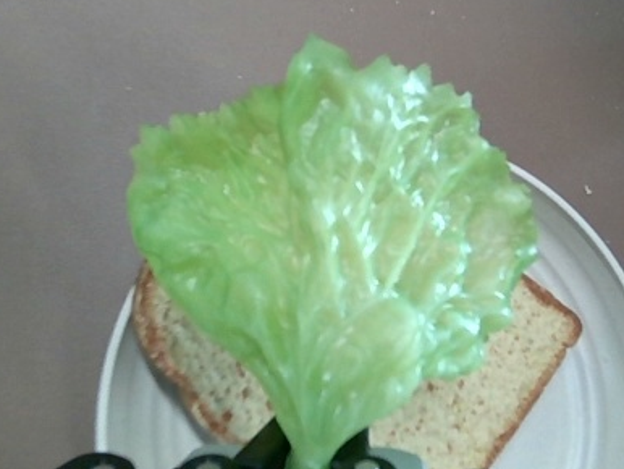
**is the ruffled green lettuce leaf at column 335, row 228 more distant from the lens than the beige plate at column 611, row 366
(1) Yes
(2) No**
2

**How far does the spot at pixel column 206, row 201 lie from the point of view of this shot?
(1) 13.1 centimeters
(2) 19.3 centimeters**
1

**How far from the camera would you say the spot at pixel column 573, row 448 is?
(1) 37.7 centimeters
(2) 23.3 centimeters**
2

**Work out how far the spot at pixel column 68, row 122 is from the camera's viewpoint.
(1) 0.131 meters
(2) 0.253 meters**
2

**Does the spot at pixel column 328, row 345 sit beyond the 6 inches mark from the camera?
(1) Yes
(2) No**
2

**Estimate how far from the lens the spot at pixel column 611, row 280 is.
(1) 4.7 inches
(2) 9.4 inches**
2

